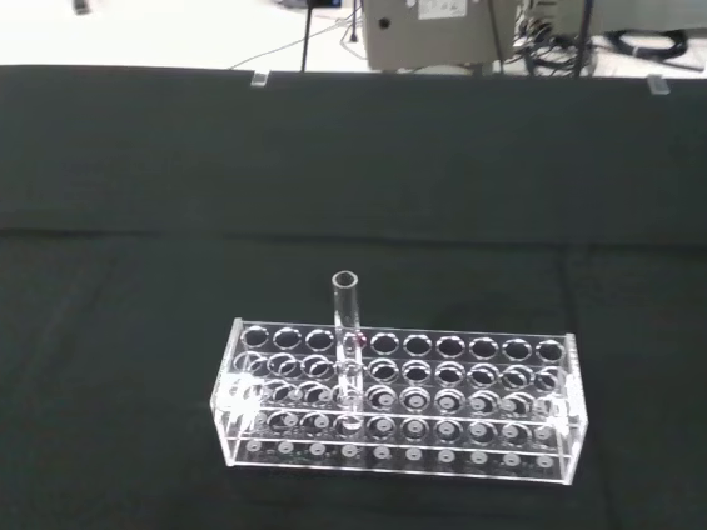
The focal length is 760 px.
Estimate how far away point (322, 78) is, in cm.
98.0
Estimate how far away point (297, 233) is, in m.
0.755
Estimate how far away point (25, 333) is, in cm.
65.7
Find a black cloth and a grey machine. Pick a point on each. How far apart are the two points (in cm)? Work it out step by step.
Black cloth: at (163, 205), depth ≈ 78.7 cm
Grey machine: at (411, 34), depth ≈ 200.5 cm
Gap across the image ≈ 66.7 cm
Depth gap = 200.5 - 78.7 = 121.8 cm
Total distance = √(gap across the image² + depth gap²) = √(66.7² + 121.8²) = 138.9 cm
